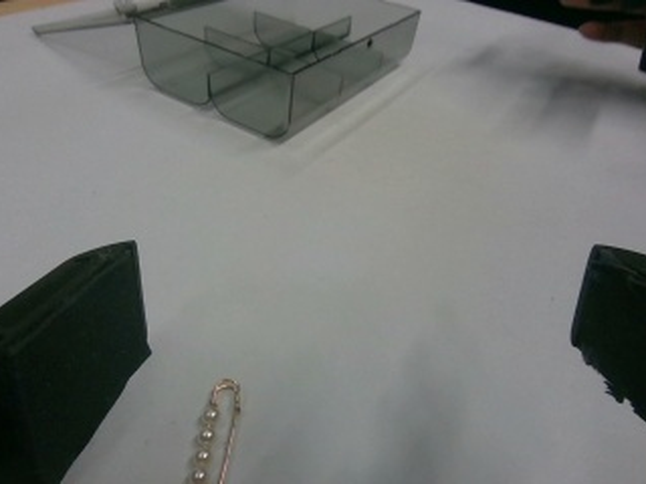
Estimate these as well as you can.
The offset in depth of the box seen at (279, 51) relative to the spot at (116, 162) is 10.6 centimetres.
The difference in camera distance, the spot at (548, 281) minus the spot at (101, 279), is 13.6 centimetres.
The spot at (101, 279) lies at a distance from the box seen at (279, 51) of about 30.8 centimetres.
In camera coordinates, the spot at (1, 103) has a depth of 26.4 centimetres.
Measured in 3D, the distance from the spot at (548, 281) to the spot at (572, 458) is 8.6 centimetres.
Relative to the camera, the spot at (158, 83) sits at a depth of 29.6 centimetres.
